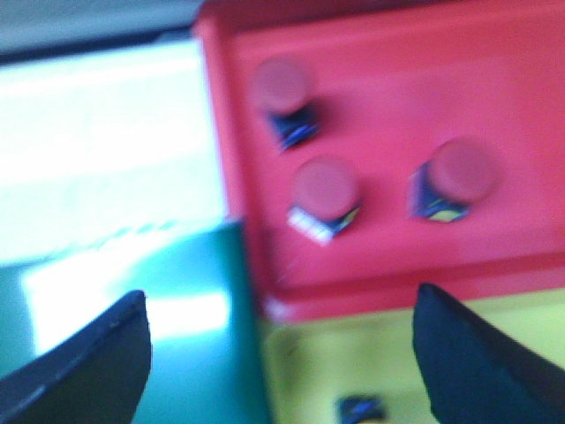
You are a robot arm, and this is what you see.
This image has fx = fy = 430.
Suppose the red tray at column 417, row 77 gets nudged to the right in the picture; would it end up more centred? -> No.
If the red button at column 463, row 174 had to be moved to sit on the centre marker, should it go left or right? -> Left.
